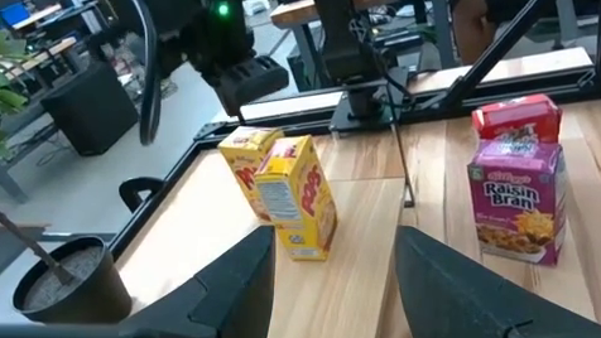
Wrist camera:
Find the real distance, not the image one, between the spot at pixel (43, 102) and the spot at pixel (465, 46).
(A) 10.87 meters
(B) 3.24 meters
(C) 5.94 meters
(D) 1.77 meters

B

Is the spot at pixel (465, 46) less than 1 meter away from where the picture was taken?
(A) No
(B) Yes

A

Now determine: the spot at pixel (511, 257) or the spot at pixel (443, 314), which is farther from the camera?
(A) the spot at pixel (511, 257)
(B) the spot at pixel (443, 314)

A

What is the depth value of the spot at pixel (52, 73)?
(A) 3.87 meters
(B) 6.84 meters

A

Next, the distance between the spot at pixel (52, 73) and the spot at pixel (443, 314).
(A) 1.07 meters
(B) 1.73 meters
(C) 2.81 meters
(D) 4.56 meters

D

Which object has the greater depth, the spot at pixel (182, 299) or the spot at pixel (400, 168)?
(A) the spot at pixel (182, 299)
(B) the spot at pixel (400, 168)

B

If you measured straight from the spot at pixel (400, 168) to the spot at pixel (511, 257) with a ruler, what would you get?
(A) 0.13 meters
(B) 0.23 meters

B

